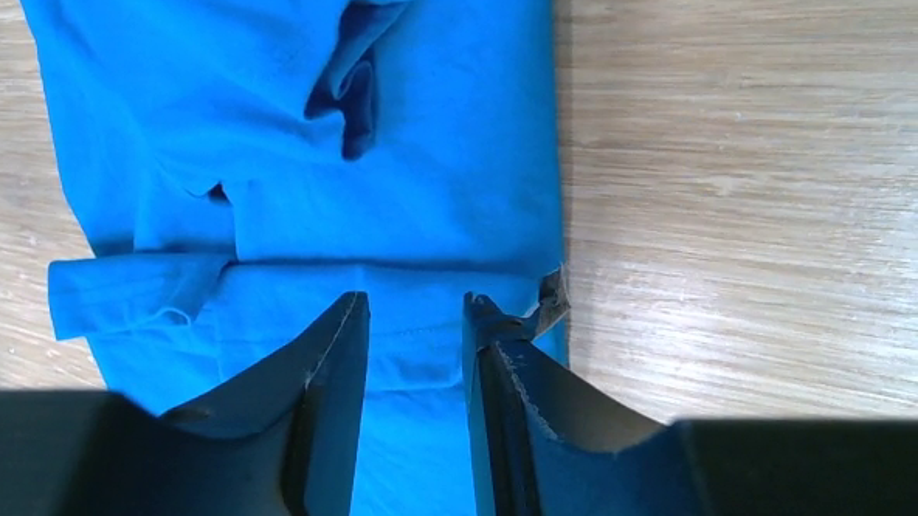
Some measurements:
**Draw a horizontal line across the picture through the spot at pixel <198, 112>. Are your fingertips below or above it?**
below

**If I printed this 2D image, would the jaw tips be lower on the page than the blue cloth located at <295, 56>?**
yes

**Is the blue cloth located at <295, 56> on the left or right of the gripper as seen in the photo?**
left

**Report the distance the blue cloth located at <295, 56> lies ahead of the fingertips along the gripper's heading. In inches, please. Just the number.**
2.6

